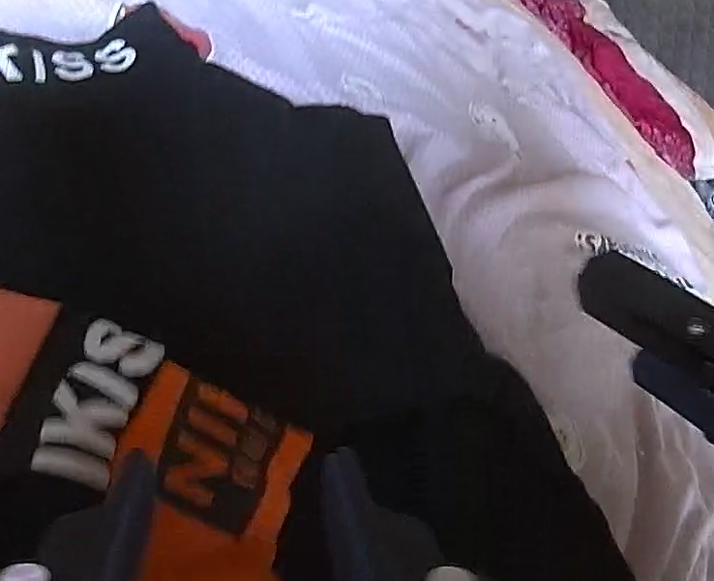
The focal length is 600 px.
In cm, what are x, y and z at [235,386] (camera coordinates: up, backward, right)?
(-3.1, -18.7, -3.9)

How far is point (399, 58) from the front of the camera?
0.471m

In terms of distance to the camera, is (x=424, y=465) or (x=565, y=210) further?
(x=565, y=210)

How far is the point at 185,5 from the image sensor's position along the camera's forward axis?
1.129 ft

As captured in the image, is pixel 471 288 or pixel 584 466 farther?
pixel 471 288

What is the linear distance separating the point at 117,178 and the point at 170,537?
13.7cm

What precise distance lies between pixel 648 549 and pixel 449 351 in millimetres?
150

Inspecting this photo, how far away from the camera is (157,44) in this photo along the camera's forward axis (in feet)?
0.886

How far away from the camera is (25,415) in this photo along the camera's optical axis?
134mm

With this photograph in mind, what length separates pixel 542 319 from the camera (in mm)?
350

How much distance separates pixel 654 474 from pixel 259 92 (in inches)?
12.01

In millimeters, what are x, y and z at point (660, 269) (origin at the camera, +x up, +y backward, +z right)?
(24, -540, 305)

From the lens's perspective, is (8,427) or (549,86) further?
(549,86)

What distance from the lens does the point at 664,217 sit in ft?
2.024

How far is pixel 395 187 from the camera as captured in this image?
31.1 cm

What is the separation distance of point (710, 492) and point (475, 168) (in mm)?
275

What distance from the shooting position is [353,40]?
1.468 feet

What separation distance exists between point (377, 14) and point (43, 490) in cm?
49.7

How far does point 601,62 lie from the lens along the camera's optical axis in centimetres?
112.0

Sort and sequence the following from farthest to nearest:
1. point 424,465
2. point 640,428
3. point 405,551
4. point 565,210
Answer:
point 565,210
point 640,428
point 424,465
point 405,551

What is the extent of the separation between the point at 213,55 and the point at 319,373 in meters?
0.208

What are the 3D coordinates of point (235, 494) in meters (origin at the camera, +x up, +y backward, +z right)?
(-0.057, -0.156, -0.033)

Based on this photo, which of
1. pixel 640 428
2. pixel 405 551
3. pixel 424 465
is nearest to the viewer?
pixel 405 551
